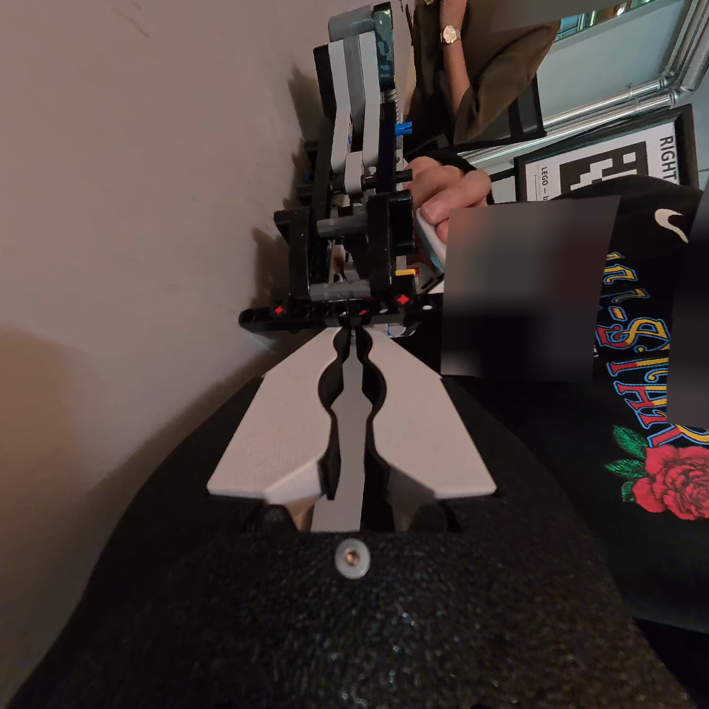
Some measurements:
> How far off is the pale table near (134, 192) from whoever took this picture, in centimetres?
9.2cm
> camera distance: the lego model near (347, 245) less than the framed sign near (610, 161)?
yes
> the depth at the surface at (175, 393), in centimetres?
9.9cm
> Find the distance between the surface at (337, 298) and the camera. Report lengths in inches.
4.8in
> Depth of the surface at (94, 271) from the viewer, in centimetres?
8.1cm
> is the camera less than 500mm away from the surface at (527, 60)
no
